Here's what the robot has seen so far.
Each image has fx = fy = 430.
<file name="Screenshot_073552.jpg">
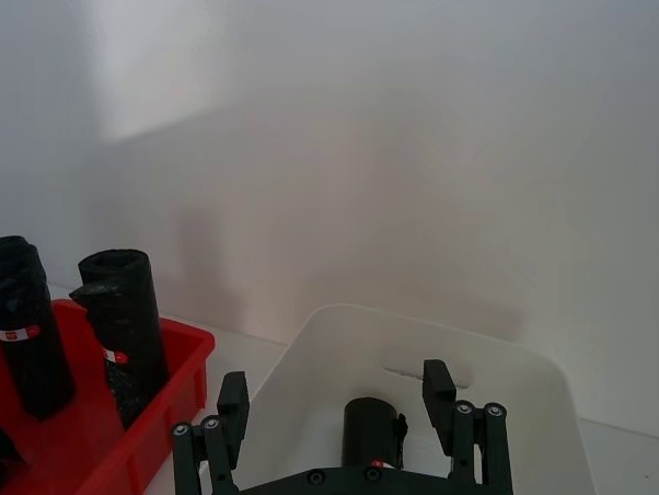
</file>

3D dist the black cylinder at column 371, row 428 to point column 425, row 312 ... 128 millimeters
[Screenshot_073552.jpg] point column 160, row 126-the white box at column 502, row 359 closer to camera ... The white box at column 502, row 359
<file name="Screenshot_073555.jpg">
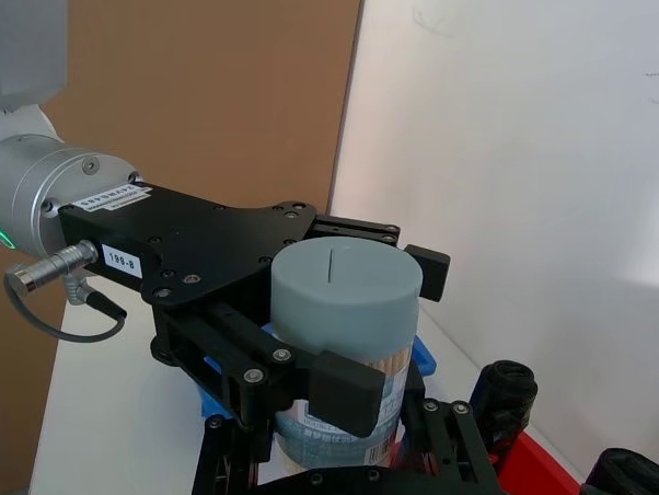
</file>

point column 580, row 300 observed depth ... 440 millimeters
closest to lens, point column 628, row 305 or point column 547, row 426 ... Point column 628, row 305
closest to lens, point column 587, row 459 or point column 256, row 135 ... Point column 587, row 459
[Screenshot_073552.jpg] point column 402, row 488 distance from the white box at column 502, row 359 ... 252 millimeters
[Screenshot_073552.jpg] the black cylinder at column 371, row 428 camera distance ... 348 millimeters
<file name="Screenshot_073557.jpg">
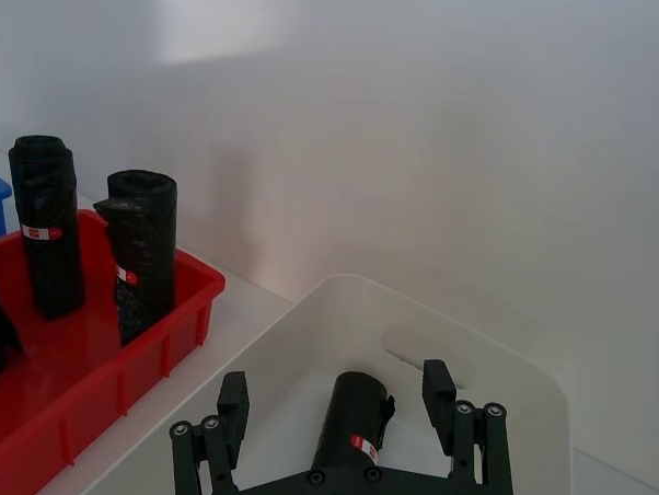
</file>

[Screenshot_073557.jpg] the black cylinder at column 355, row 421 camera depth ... 326 millimeters
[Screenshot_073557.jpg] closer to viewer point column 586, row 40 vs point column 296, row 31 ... Point column 586, row 40
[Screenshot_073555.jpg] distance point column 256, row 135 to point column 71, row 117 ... 313 millimeters
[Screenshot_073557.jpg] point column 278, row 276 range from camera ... 489 millimeters
